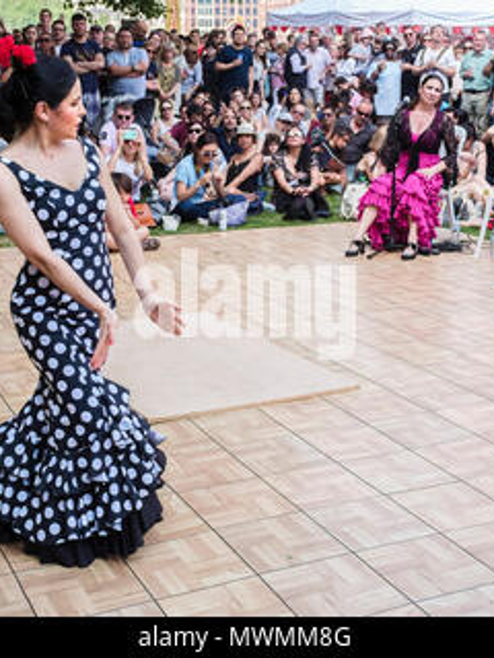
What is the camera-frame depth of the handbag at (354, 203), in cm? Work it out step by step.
Opposite edges: (360, 182), (348, 220)
Real size parallel to the image plane ≈ 39.2 cm
Apparent size = √((360 - 348)² + (220 - 182)²) = 40 px
Focal length ≈ 990 px
Depth = focal length × real size / apparent size = 990 × 39.2 / 40 = 970.2 cm
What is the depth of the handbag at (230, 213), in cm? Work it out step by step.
Opposite edges: (208, 217), (248, 209)
Real size parallel to the image plane ≈ 39.0 cm
Apparent size = √((248 - 208)² + (217 - 209)²) = 41 px
Depth = focal length × real size / apparent size = 990 × 39.0 / 41 = 941.7 cm
